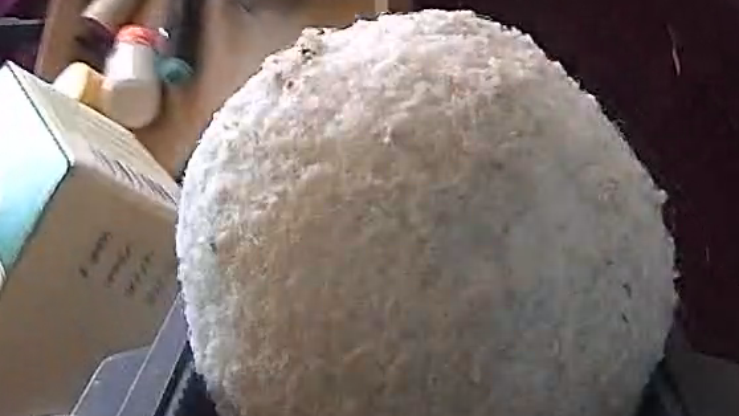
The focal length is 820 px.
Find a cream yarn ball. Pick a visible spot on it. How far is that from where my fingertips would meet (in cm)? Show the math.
Where the fingertips would meet: pixel (427, 315), depth ≈ 12.9 cm
Cream yarn ball: pixel (425, 253), depth ≈ 7.9 cm
Forward = object depth − fingertip depth = 7.9 − 12.9 = -5.0 cm
Right of the fingertips ≈ -0.1 cm
Down from the fingertips ≈ -2.1 cm
Distance = √(forward² + right² + down²) = √((-5.0)² + (-0.1)² + (-2.1)²) = 5.4 cm
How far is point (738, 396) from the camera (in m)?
0.085
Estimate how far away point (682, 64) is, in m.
0.257
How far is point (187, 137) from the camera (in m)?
0.348
